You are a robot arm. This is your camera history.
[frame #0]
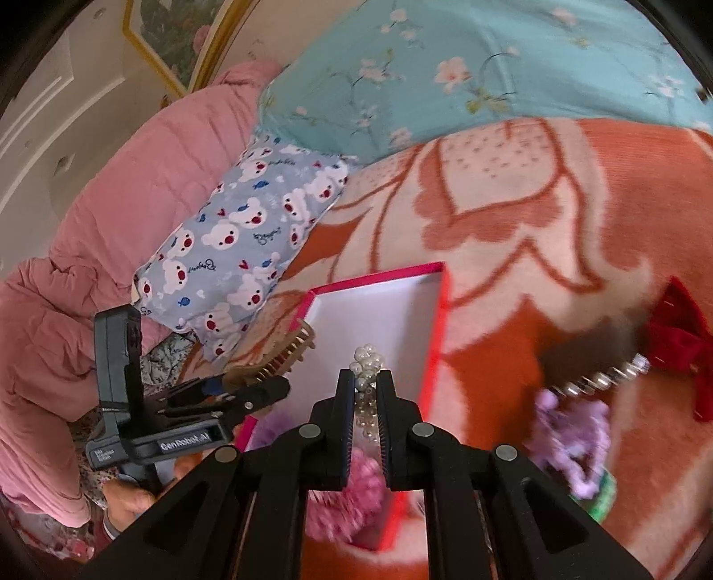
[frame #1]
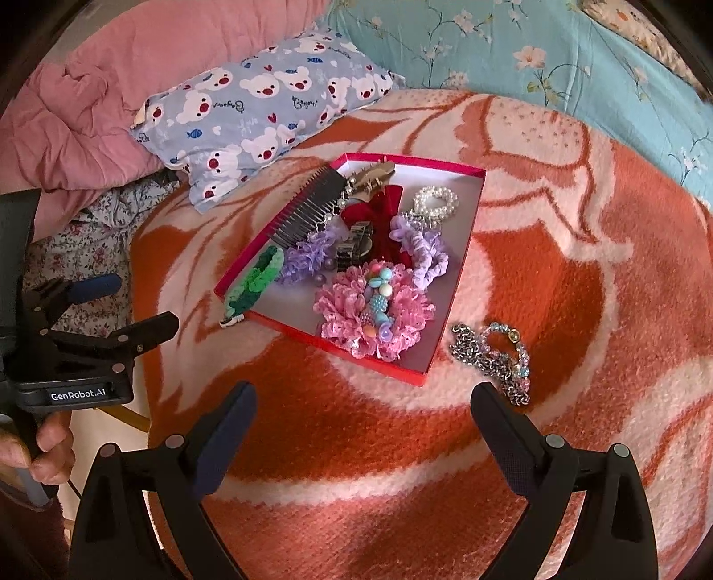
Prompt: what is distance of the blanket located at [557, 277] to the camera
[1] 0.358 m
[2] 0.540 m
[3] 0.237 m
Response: [3] 0.237 m

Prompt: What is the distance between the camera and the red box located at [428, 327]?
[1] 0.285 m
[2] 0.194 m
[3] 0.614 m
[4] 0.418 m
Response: [2] 0.194 m

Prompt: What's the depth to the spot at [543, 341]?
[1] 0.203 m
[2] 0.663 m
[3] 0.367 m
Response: [1] 0.203 m

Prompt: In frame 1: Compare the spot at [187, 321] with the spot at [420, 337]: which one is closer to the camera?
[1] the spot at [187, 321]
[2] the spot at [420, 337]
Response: [2] the spot at [420, 337]

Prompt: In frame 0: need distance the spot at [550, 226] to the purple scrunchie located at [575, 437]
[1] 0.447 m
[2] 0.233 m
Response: [2] 0.233 m

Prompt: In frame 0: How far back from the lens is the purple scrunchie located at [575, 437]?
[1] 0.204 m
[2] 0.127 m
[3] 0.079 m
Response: [2] 0.127 m

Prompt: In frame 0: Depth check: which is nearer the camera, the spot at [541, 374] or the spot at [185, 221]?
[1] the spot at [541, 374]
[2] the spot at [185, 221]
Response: [1] the spot at [541, 374]

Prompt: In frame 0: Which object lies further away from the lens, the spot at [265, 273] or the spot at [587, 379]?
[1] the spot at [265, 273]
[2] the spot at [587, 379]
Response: [1] the spot at [265, 273]

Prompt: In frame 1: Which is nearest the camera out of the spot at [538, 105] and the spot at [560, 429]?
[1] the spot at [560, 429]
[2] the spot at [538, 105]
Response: [1] the spot at [560, 429]

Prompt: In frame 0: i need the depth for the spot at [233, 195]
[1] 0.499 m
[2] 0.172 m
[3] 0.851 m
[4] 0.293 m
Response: [1] 0.499 m

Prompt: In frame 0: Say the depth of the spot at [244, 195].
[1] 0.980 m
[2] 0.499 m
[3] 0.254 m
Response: [2] 0.499 m

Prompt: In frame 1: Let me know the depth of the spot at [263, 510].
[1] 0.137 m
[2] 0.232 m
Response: [1] 0.137 m

